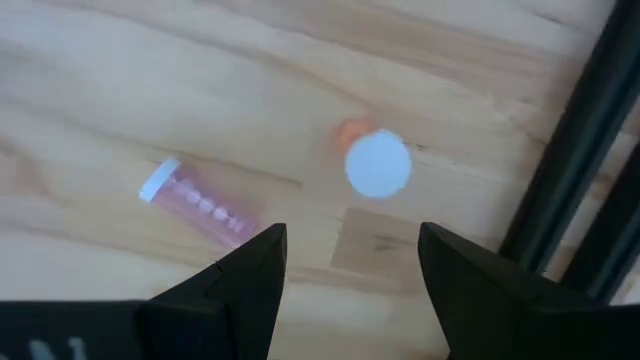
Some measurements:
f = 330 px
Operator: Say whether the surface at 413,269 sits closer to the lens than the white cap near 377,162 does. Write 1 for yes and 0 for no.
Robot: 0
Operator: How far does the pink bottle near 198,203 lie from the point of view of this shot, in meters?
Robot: From where the picture was taken, the pink bottle near 198,203 is about 0.194 m away.
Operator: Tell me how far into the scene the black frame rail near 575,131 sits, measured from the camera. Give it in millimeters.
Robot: The estimated depth of the black frame rail near 575,131 from the camera is 179 mm.
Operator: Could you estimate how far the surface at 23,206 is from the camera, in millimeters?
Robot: The camera is separated from the surface at 23,206 by 190 mm.
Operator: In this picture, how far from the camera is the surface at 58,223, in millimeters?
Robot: In this image, the depth of the surface at 58,223 is roughly 194 mm.
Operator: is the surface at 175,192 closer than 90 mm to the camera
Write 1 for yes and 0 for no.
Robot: 0
